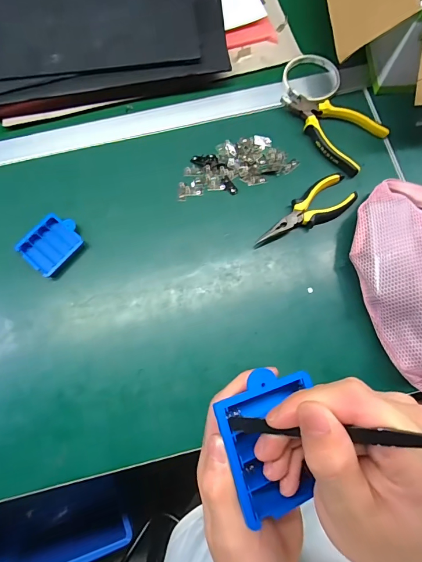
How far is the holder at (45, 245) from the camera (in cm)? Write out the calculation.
Opposite edges: (30, 265), (75, 222)
Real span parallel to the image plane ~ 8.5 cm
Apparent span = sqrt((75 - 30)**2 + (265 - 222)**2) = 62 px
Focal length ~ 360 px
Distance from the camera = focal length * real span / apparent span = 360 * 8.5 / 62 = 49.4 cm
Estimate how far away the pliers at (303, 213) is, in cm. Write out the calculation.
Opposite edges: (254, 247), (343, 176)
Real span parallel to the image plane ~ 16.0 cm
Apparent span = sqrt((343 - 254)**2 + (247 - 176)**2) = 114 px
Distance from the camera = focal length * real span / apparent span = 360 * 16.0 / 114 = 50.5 cm
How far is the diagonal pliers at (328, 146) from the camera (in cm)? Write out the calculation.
Opposite edges: (281, 101), (359, 165)
Real span parallel to the image plane ~ 15.0 cm
Apparent span = sqrt((359 - 281)**2 + (165 - 101)**2) = 101 px
Distance from the camera = focal length * real span / apparent span = 360 * 15.0 / 101 = 53.5 cm
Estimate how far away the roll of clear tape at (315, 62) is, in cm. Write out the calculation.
Opposite edges: (282, 78), (340, 78)
Real span parallel to the image plane ~ 9.1 cm
Apparent span = 340 - 282 = 58 px
Distance from the camera = focal length * real span / apparent span = 360 * 9.1 / 58 = 56.5 cm
